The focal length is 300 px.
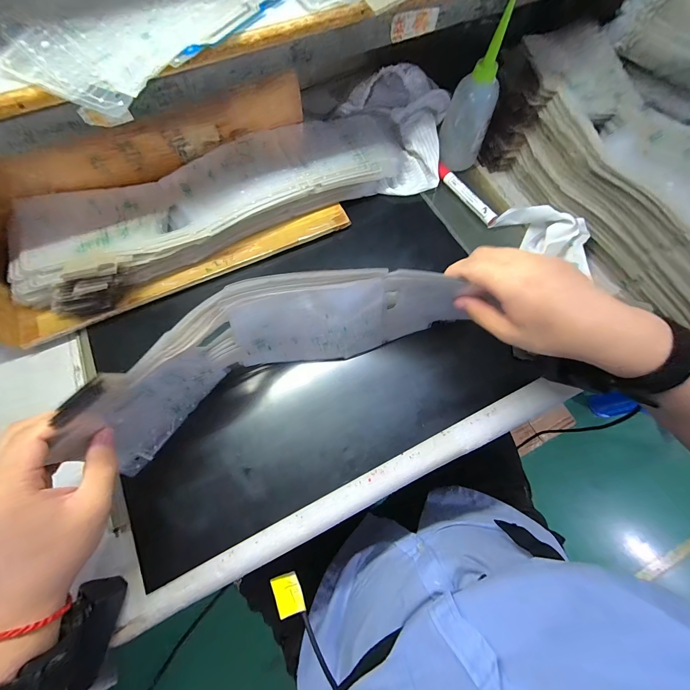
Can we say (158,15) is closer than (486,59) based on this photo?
Yes

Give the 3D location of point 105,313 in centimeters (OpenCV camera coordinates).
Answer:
(-28.6, -3.8, 35.9)

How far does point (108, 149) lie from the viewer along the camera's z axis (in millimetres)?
350

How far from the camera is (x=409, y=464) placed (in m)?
0.31

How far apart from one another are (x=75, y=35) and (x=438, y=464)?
1.587 ft

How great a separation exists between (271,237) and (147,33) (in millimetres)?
205

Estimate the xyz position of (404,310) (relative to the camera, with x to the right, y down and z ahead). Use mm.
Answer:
(65, -38, 327)

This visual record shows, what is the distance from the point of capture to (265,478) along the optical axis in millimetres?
309

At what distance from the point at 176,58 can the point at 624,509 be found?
158.9 cm

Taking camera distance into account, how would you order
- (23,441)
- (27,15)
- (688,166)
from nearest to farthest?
(23,441) → (27,15) → (688,166)

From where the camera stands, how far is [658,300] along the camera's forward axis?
1.175 feet

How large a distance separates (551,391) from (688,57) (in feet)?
1.36

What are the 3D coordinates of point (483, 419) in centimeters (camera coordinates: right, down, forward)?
(15.2, 8.2, 33.0)

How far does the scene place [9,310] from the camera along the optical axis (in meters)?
0.36

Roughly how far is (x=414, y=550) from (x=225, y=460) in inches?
10.21

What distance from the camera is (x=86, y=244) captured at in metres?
0.34

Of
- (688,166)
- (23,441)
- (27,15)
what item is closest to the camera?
(23,441)

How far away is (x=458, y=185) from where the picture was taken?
0.43 m

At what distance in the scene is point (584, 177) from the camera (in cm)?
36.6

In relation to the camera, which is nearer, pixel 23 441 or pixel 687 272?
pixel 23 441

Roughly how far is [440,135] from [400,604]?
60.8cm

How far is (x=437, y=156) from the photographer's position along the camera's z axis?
0.43 metres

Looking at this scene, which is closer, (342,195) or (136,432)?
(136,432)
